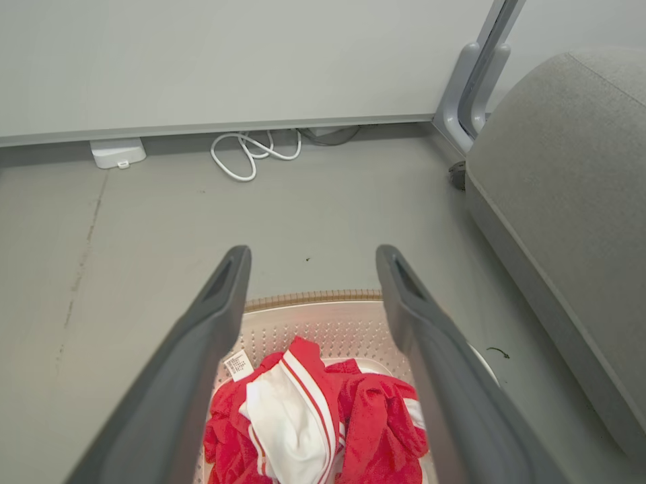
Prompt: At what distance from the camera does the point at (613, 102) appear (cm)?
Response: 35.1 cm

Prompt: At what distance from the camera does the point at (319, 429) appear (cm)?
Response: 28.7 cm

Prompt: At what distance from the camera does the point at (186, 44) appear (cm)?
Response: 51.2 cm

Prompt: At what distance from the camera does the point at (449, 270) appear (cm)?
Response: 58.0 cm

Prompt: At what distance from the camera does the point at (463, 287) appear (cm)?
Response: 56.1 cm

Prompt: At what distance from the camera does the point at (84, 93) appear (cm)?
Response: 53.0 cm

